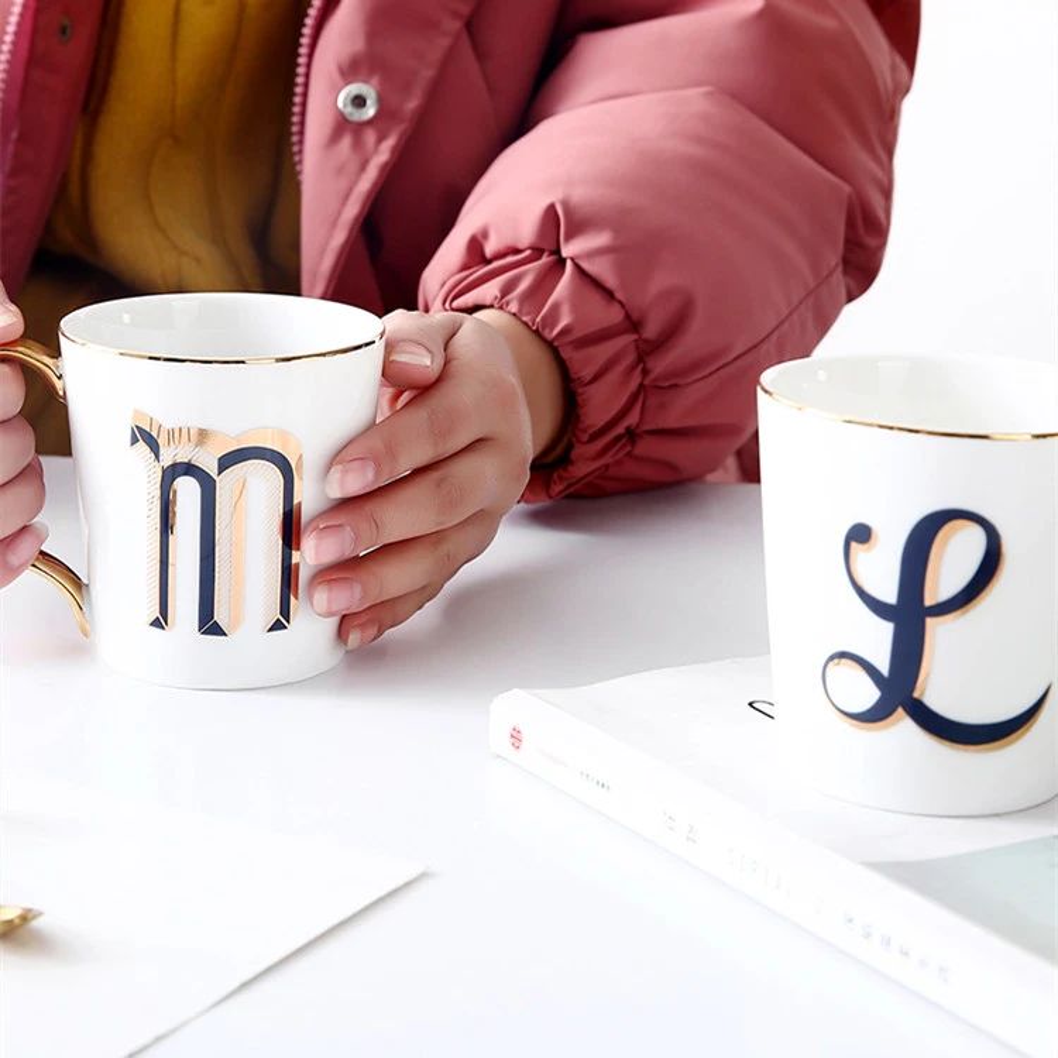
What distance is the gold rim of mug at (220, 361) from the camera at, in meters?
Approximately 0.607 m
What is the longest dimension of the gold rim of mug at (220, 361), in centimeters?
Approximately 8.7 cm
